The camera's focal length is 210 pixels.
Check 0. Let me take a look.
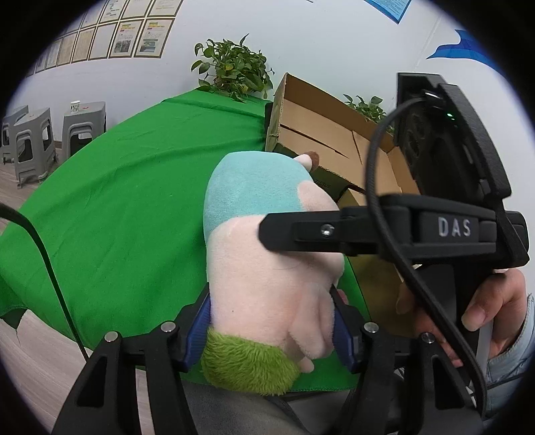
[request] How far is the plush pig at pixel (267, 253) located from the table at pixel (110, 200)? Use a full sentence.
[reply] From the plush pig at pixel (267, 253) to the table at pixel (110, 200) it is 20.8 cm.
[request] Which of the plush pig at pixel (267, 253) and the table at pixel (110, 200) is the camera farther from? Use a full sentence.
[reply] Comparing the table at pixel (110, 200) and the plush pig at pixel (267, 253), the more distant object is the table.
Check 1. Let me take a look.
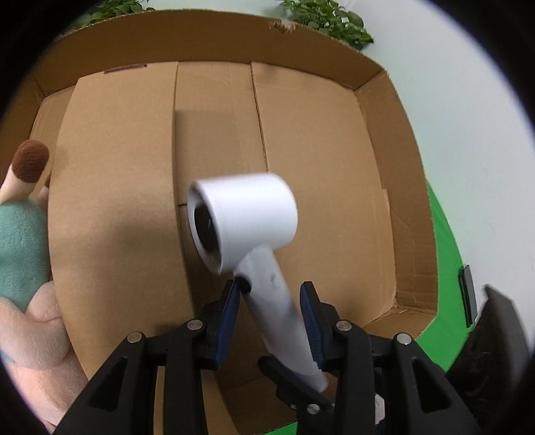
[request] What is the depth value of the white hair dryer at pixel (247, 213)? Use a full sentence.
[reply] The z-distance from the camera to the white hair dryer at pixel (247, 213) is 10.7 cm.
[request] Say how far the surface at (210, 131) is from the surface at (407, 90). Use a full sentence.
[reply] The distance from the surface at (210, 131) to the surface at (407, 90) is 69.7 cm.
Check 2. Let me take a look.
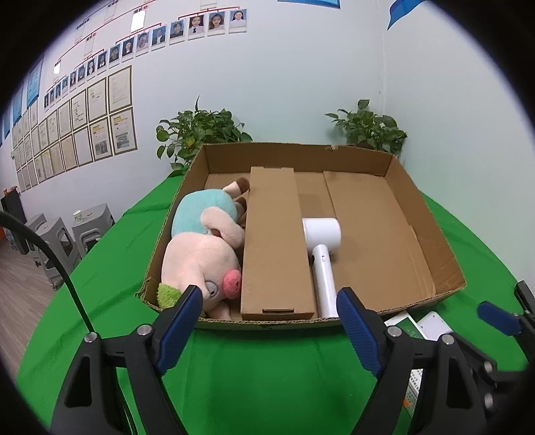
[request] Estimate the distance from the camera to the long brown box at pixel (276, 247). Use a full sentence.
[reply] The estimated depth of the long brown box at pixel (276, 247) from the camera is 24.2 cm.
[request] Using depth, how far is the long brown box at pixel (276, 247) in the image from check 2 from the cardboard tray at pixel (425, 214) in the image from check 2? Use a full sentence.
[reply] The segment joining the long brown box at pixel (276, 247) in the image from check 2 and the cardboard tray at pixel (425, 214) in the image from check 2 has a length of 29.4 cm.
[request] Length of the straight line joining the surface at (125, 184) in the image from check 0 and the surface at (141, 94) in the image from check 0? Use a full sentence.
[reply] Between the surface at (125, 184) in the image from check 0 and the surface at (141, 94) in the image from check 0, the distance is 139.0 cm.
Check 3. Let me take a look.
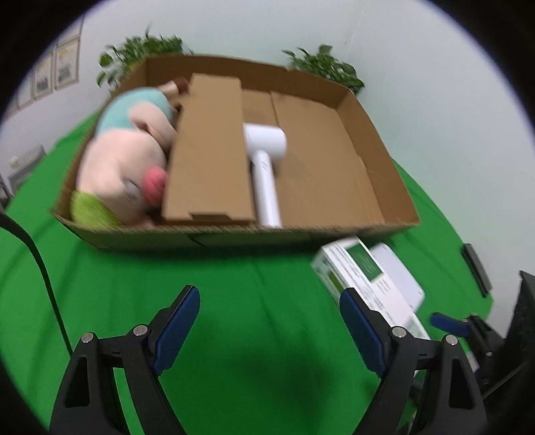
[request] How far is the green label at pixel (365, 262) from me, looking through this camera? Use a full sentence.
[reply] From the viewpoint of this photo, the green label at pixel (365, 262) is 20.5 cm away.
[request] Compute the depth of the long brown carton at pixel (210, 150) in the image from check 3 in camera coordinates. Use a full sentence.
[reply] The photo places the long brown carton at pixel (210, 150) in the image from check 3 at a depth of 18.5 cm.
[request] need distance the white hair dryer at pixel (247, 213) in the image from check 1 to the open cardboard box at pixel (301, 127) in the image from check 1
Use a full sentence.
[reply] The distance separating the white hair dryer at pixel (247, 213) in the image from check 1 and the open cardboard box at pixel (301, 127) in the image from check 1 is roughly 13.5 cm.
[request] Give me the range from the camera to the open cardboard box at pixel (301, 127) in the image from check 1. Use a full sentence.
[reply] The open cardboard box at pixel (301, 127) in the image from check 1 has a depth from the camera of 19.0 cm.
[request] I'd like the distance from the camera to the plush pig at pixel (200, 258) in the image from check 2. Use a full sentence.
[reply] The distance between the camera and the plush pig at pixel (200, 258) in the image from check 2 comes out to 20.1 cm.
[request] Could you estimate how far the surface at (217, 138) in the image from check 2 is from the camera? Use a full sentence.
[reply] The depth of the surface at (217, 138) in the image from check 2 is 90.4 cm.
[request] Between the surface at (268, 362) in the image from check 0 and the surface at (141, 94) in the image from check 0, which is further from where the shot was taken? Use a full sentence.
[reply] In terms of distance to the camera, between the surface at (141, 94) in the image from check 0 and the surface at (268, 362) in the image from check 0 the larger belongs to the surface at (141, 94) in the image from check 0.
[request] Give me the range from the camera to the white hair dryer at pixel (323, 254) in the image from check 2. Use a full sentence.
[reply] The distance between the camera and the white hair dryer at pixel (323, 254) in the image from check 2 comes out to 26.5 cm.
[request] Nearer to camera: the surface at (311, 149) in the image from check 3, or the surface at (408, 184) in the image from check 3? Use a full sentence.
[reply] Depth-wise, of the surface at (311, 149) in the image from check 3 and the surface at (408, 184) in the image from check 3, the nearer is the surface at (311, 149) in the image from check 3.
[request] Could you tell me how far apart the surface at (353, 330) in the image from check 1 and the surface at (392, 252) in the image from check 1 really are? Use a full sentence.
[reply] The surface at (353, 330) in the image from check 1 and the surface at (392, 252) in the image from check 1 are 19.8 cm apart.
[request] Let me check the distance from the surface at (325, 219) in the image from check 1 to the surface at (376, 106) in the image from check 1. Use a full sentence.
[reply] The surface at (376, 106) in the image from check 1 lies at a distance from the surface at (325, 219) in the image from check 1 of about 18.3 cm.
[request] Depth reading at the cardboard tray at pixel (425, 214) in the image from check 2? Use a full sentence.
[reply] Along the camera's viewing axis, the cardboard tray at pixel (425, 214) in the image from check 2 is 29.9 cm out.
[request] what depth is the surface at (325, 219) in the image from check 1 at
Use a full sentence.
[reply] The distance between the camera and the surface at (325, 219) in the image from check 1 comes out to 19.0 cm.
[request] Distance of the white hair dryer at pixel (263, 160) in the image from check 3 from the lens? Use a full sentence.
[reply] The camera sees the white hair dryer at pixel (263, 160) in the image from check 3 at a depth of 23.2 cm.
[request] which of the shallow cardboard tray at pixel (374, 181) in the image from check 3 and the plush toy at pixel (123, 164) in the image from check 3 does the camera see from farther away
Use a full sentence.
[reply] Of the shallow cardboard tray at pixel (374, 181) in the image from check 3 and the plush toy at pixel (123, 164) in the image from check 3, the more remote from the camera is the shallow cardboard tray.
